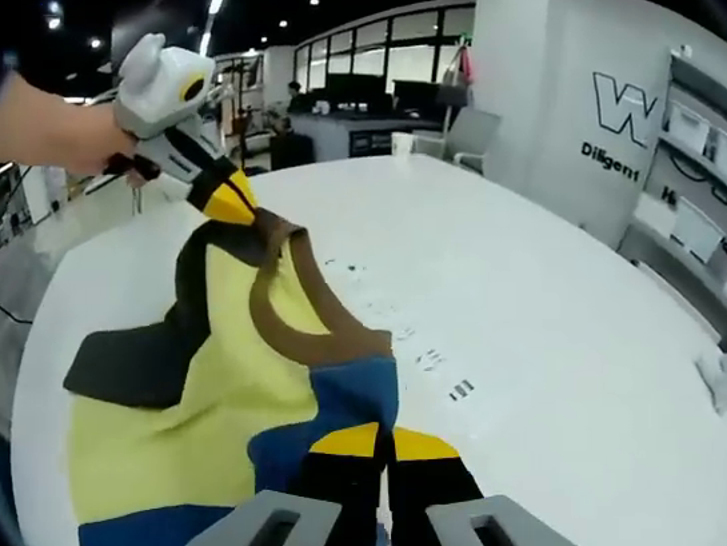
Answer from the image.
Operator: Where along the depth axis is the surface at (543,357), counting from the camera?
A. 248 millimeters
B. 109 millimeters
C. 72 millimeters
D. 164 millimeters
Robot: A
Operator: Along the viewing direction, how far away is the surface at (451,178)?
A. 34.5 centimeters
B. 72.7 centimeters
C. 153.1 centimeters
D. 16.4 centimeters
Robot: B
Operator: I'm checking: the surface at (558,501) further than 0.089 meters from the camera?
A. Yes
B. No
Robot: A
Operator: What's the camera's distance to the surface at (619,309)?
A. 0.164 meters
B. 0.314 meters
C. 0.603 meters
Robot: B
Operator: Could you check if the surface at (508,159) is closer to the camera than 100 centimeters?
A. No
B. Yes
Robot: A
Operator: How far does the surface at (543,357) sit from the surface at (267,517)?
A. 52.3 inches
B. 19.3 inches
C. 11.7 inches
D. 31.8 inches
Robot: C
